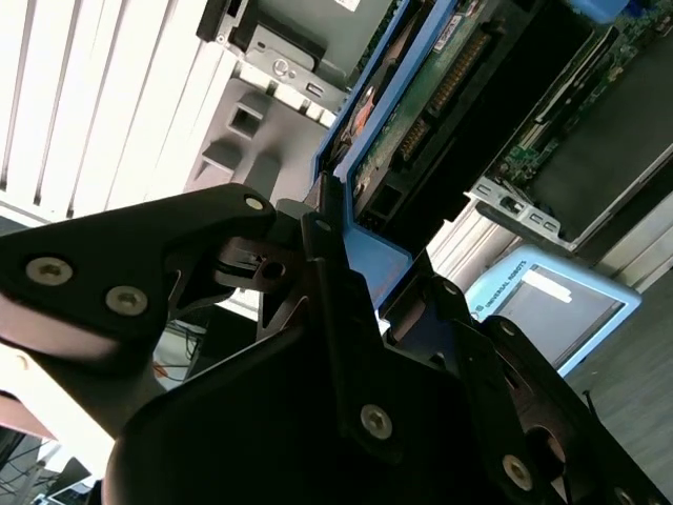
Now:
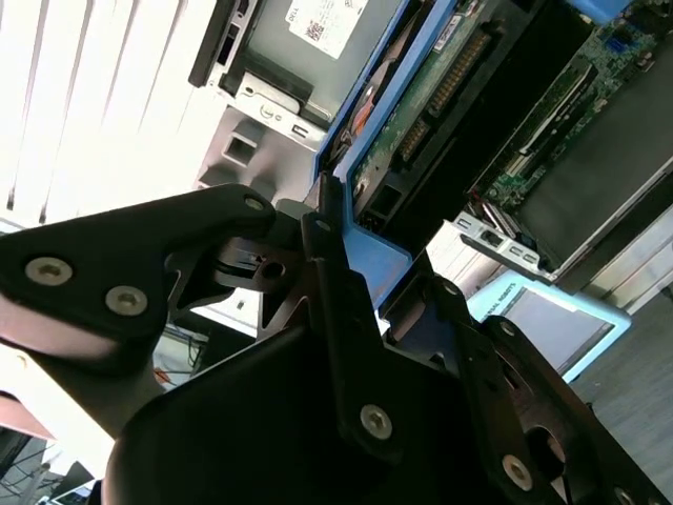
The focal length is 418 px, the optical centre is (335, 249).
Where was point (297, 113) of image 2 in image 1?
[311, 70]
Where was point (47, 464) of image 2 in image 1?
[43, 461]
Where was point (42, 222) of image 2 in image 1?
[38, 206]
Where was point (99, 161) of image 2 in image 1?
[96, 137]
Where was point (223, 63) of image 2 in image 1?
[233, 15]
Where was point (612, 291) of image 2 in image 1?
[622, 270]
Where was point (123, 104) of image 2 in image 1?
[122, 76]
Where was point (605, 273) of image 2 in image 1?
[616, 249]
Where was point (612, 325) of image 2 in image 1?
[622, 304]
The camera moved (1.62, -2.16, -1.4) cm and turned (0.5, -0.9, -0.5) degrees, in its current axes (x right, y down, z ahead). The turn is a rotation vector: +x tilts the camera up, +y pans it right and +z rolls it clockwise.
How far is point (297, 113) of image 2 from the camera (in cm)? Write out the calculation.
In image 1: (311, 70)
Lens distortion: small
Corrected for the turn = (311, 70) rotated by (-0.5, 0.9, 0.5) degrees = (319, 74)
Parallax in y = 74 - 113 = -39 px
Pixels from centre = 74 - 249 = -175 px
Depth = (focal length × move down - pixels from centre × move ahead) / parallax = (418 × (-2.16) - (-175) × (-1.4)) / (-39) = (-902.88 - 245) / (-39) = -1147.88 / (-39) = 29.4 cm
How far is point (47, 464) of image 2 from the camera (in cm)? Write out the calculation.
In image 1: (43, 461)
Lens distortion: small
Corrected for the turn = (43, 461) rotated by (-0.5, 0.9, 0.5) degrees = (50, 461)
Parallax in x = 50 - 47 = 3 px, too small to triangulate
Estimated depth ≈ 199.4 cm
